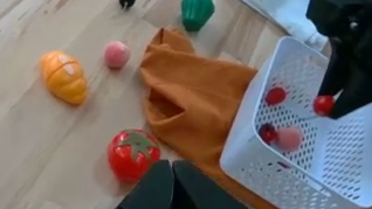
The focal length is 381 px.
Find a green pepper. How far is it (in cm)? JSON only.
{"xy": [198, 9], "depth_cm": 54.4}
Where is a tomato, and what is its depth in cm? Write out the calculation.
Position in the image: (132, 153)
Endpoints: (112, 171), (148, 134)
Span in pixels = √((148 − 112)² + (171 − 134)²) = 52 px
Physical span ≈ 5.2 cm
Distance = focal length × physical span ÷ span in pixels = 381 × 5.2 ÷ 52 = 38.1 cm
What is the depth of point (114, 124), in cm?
44.1
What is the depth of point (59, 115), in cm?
42.5
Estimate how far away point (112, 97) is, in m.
0.461
